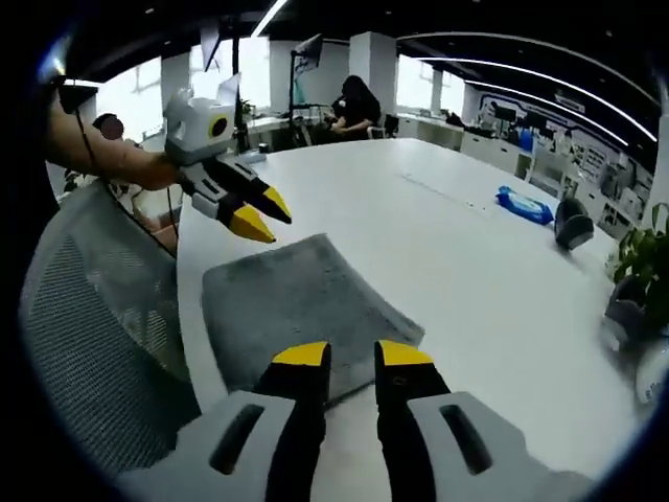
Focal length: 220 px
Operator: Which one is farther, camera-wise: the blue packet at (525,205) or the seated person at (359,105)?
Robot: seated person
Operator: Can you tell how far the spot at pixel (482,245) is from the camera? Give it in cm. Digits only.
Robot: 33.3
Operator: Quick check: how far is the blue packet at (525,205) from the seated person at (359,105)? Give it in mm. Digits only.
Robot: 2089
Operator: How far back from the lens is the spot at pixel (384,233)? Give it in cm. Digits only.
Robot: 35.2
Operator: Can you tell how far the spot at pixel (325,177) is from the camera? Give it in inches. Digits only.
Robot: 21.8
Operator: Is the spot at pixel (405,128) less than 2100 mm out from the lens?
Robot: No.
